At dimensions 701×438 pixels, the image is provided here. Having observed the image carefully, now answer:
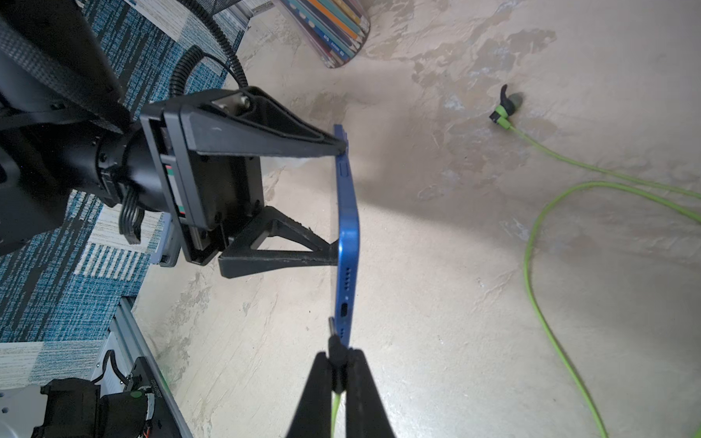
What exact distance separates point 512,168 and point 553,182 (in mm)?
31

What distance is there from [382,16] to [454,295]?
35.8cm

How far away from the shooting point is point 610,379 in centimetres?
16.5

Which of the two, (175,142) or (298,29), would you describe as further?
(298,29)

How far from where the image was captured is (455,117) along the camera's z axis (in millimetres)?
269

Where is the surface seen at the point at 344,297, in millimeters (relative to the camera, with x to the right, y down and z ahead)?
(-3, 30, 106)

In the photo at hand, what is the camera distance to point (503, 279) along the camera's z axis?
0.21 m

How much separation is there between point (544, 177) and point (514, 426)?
6.68 inches

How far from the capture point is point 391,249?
26.7 centimetres

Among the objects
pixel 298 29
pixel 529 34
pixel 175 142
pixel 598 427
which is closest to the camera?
pixel 175 142

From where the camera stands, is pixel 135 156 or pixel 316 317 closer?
pixel 135 156

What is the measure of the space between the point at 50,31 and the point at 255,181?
13.0 centimetres

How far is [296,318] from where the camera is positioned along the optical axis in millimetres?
307

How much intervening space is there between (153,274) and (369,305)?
21.20 inches

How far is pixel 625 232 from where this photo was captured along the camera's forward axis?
0.592ft

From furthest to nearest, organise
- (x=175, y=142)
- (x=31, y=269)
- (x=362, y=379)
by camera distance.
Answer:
(x=31, y=269), (x=175, y=142), (x=362, y=379)

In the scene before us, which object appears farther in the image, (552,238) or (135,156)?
(552,238)

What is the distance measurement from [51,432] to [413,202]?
0.51m

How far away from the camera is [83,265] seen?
0.56 metres

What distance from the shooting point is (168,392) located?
0.41 metres

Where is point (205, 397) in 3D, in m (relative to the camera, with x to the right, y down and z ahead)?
(-0.204, 0.234, 0.357)

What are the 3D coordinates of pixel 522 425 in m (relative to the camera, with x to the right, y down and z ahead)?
(0.114, 0.129, 0.180)

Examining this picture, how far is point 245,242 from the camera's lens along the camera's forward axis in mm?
194
